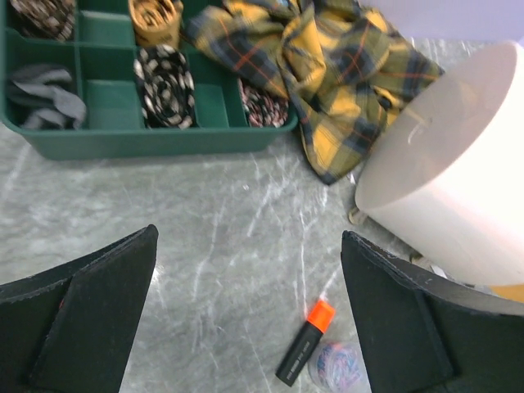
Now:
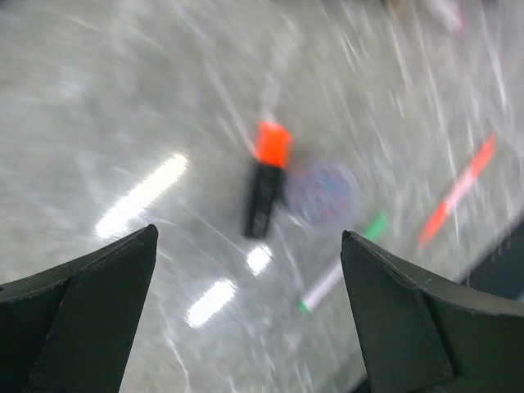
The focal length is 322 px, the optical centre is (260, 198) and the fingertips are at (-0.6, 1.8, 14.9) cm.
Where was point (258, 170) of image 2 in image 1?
[304, 325]
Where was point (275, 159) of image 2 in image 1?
[320, 325]
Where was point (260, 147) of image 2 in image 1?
[311, 310]
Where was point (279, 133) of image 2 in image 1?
[330, 309]
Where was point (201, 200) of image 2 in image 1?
[259, 331]
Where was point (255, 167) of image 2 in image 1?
[303, 323]
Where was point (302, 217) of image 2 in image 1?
[323, 385]
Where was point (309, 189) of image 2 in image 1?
[335, 360]
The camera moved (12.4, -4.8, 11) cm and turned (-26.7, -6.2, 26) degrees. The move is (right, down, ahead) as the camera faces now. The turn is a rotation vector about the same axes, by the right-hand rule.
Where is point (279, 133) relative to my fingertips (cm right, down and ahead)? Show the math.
Match in image 1: (330, 309)
Lens distortion: small
With the camera's turn undone = (330, 309) rotated by (26.7, 6.2, -26) degrees = (373, 110)
Parallax in x = 373 − 279 = 94 px
Pixels from centre = 373 − 260 = 113 px
Depth = (focal length × move right − pixels from centre × move ahead) / parallax = (322 × 12.4 − 113 × 11) / 94 = (3992.8 − 1243) / 94 = 2749.8 / 94 = 29.3 cm
Right of the camera = (x − centre x) × depth / focal length = (279 − 260) × 29.3 / 322 = 1.7 cm
Down from the camera = (y − centre y) × depth / focal length = (133 − 198) × 29.3 / 322 = -5.9 cm
From the fingertips = (right, down, depth) − fingertips = (1.7, -5.9, 29.3) − (-0.6, 1.8, 14.9) = (2.3, -7.7, 14.4) cm
Is that point where the fingertips would close? no
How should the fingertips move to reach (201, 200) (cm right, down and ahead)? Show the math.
Match in image 1: (259, 331)
Lens distortion: small
With the camera's turn undone = (259, 331) rotated by (26.7, 6.2, -26) degrees = (315, 160)
Parallax in x = 315 − 201 = 114 px
Pixels from centre = 315 − 260 = 55 px
Depth = (focal length × move right − pixels from centre × move ahead) / parallax = (322 × 12.4 − 55 × 11) / 114 = (3992.8 − 605) / 114 = 3387.8 / 114 = 29.7 cm
Right of the camera = (x − centre x) × depth / focal length = (201 − 260) × 29.7 / 322 = -5.4 cm
Down from the camera = (y − centre y) × depth / focal length = (200 − 198) × 29.7 / 322 = 0.2 cm
From the fingertips = (right, down, depth) − fingertips = (-5.4, 0.2, 29.7) − (-0.6, 1.8, 14.9) = (-4.8, -1.6, 14.8) cm
Is that point where the fingertips would close? no
